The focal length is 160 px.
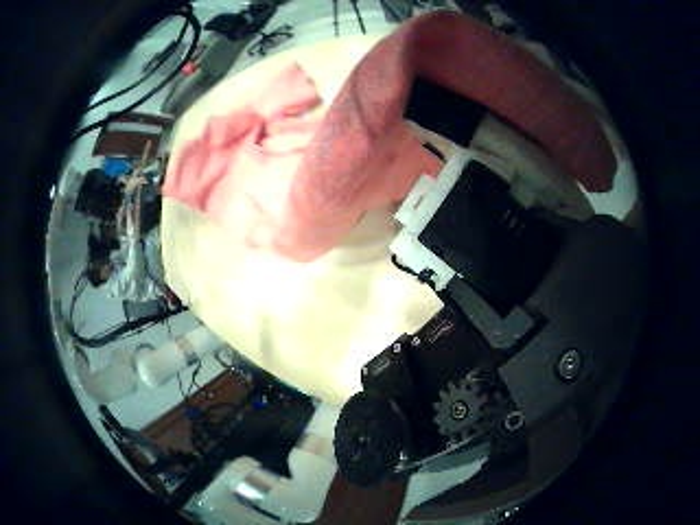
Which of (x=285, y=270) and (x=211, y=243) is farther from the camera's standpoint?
(x=211, y=243)

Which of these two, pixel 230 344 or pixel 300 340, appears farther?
pixel 230 344

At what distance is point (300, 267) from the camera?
24.9cm

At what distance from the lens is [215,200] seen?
26.2 cm

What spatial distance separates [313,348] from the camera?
10.55 inches

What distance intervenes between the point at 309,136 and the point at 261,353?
0.44 m

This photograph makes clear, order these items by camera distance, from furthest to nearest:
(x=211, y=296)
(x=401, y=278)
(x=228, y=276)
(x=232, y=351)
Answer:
(x=232, y=351), (x=211, y=296), (x=228, y=276), (x=401, y=278)

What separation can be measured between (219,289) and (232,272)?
84 mm

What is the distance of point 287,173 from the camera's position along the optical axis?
22.5 centimetres

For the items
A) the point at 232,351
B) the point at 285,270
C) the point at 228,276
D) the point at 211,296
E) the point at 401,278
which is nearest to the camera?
the point at 401,278

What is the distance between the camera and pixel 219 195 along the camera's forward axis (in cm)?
25.8

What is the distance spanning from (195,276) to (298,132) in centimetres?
46.7

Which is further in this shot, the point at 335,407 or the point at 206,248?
the point at 206,248

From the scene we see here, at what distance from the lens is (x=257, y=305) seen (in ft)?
0.97

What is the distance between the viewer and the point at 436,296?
7.65 inches

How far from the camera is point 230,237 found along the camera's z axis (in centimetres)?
29.3

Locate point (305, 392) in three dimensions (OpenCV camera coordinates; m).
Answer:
(-0.090, 0.305, 0.301)

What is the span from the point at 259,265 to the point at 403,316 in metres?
0.25

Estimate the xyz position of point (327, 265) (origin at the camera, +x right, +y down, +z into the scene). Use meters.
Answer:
(-0.025, 0.011, 0.235)

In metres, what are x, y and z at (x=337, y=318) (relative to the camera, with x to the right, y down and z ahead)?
(-0.010, 0.092, 0.243)

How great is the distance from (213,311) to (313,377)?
0.32 m

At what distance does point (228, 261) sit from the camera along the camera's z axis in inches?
12.02

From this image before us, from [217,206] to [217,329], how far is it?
34.5 cm
